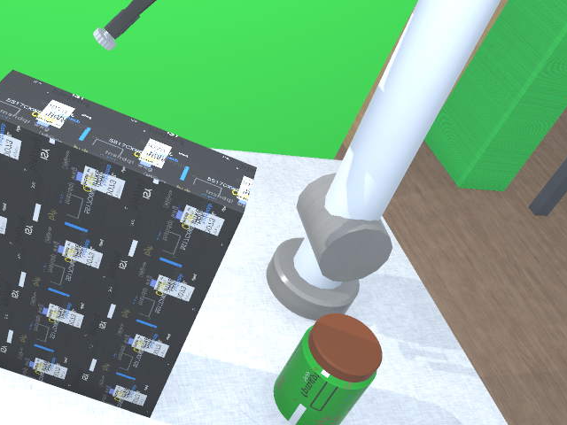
Query: Is the spot at 86,380 more than 50 inches from where the picture was taken?
Result: no
Query: what's the real distance the box at 85,242 to the spot at 160,119
[inches]
Result: I'd say 20.0 inches.
Query: Can you tell how much farther the camera is from the spot at 160,119 than from the jar at 328,371 (inches)?
Result: 14.3 inches more distance.
Query: Say which is more distant from the camera: the box at 85,242 or the spot at 152,399.
Result: The spot at 152,399, I'd say.
Query: At what distance from the camera does the spot at 454,76 appear (inches)?
Result: Roughly 25.5 inches from the viewpoint.
Query: What is the distance between the camera and the spot at 517,104 (inches)?
Result: Depth: 104.2 inches.
Query: Need depth of the spot at 370,321 from the camera. [inches]
Result: Looks like 34.0 inches.
Query: Let me know the depth of the spot at 197,204. [inches]
Result: The camera is 19.4 inches from the spot at 197,204.
